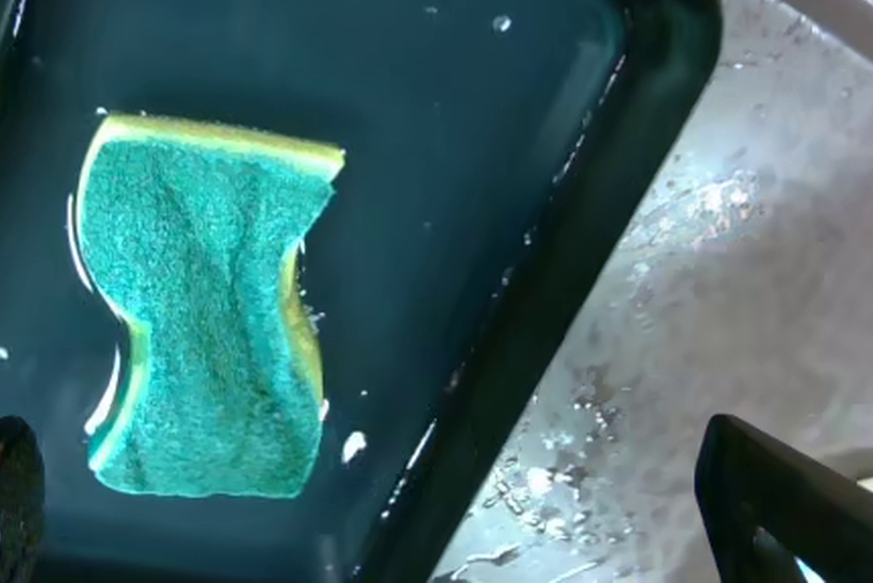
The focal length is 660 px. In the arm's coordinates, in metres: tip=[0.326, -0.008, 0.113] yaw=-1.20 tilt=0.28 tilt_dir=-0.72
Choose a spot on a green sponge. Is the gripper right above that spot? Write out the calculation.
Green sponge: at (204, 193)
Going straight down, the gripper lands at: (282, 233)
Error right in the image ≈ -0.020 m
Error up in the image ≈ 0.012 m
Image right, in the arm's axes = (cos(yaw), sin(yaw)) = (cos(-1.20), sin(-1.20)) = (0.362, -0.932)
Image up, in the arm's axes = (-sin(yaw), cos(yaw)) = (0.932, 0.362)
Move = error right × image right + error up × image up = -0.020 × (0.362, -0.932) + 0.012 × (0.932, 0.362) = (0.004, 0.023) m
Goal = tip + move = (0.326, -0.008) + (0.004, 0.023) = (0.330, 0.015) m
Distance to move = √(0.004² + 0.023²) = 0.023 m
Lined up (within 0.02 m)? 0.023 ≥ 0.02, so no
